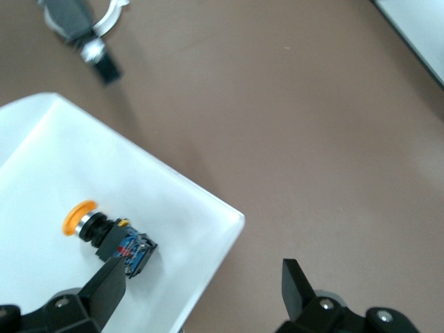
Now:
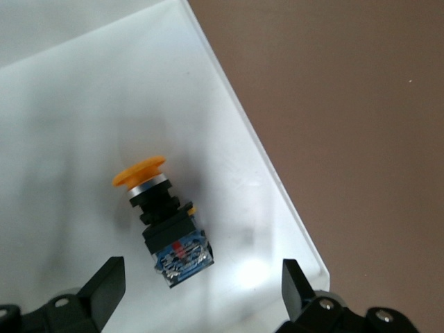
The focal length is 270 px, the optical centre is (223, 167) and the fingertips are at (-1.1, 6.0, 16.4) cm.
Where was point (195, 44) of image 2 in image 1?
[84, 120]
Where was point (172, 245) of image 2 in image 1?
[117, 249]
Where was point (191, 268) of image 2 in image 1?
[137, 258]
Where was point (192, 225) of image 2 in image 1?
[124, 231]
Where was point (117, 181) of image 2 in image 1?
[64, 230]
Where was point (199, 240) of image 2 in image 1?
[134, 237]
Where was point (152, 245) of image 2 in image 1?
[103, 257]
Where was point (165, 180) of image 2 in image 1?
[96, 212]
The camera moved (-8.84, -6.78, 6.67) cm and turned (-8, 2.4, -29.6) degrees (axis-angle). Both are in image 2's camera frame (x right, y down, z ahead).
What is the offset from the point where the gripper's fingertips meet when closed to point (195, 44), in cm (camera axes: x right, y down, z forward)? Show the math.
Same point in image 1: (84, 120)
Lens distortion: small
Corrected for the turn = (84, 120) rotated by (8, -2.4, 29.6) degrees = (117, 9)
Disparity in x = 117 − 195 = -78 px
Pixels from centre = 117 − 223 = -106 px
Depth = (focal length × move right − pixels from centre × move ahead) / disparity = (270 × (-8.84) − (-106) × 6.67) / (-78) = (-2386.8 − (-707.02)) / (-78) = -1679.78 / (-78) = 21.5 cm
Right of the camera = (x − centre x) × depth / focal length = (195 − 223) × 21.5 / 270 = -2.2 cm
Down from the camera = (y − centre y) × depth / focal length = (44 − 167) × 21.5 / 270 = -9.8 cm
From the fingertips = (right, down, depth) − fingertips = (-2.2, -9.8, 21.5) − (-1.1, 6.0, 16.4) = (-1.1, -15.8, 5.1) cm
Between the fingers? no
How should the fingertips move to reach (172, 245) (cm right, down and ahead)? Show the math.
Same point in image 1: (117, 249)
Lens distortion: small
Corrected for the turn = (117, 249) rotated by (8, -2.4, 29.6) degrees = (89, 147)
Disparity in y = 147 − 245 = -98 px
Pixels from centre = 147 − 167 = -20 px
Depth = (focal length × move down − pixels from centre × move ahead) / disparity = (270 × (-6.78) − (-20) × 6.67) / (-98) = (-1830.6 − (-133.4)) / (-98) = -1697.2 / (-98) = 17.3 cm
Right of the camera = (x − centre x) × depth / focal length = (172 − 223) × 17.3 / 270 = -3.3 cm
Down from the camera = (y − centre y) × depth / focal length = (245 − 167) × 17.3 / 270 = 5.0 cm
From the fingertips = (right, down, depth) − fingertips = (-3.3, 5.0, 17.3) − (-1.1, 6.0, 16.4) = (-2.2, -1.0, 0.9) cm
Between the fingers? maybe
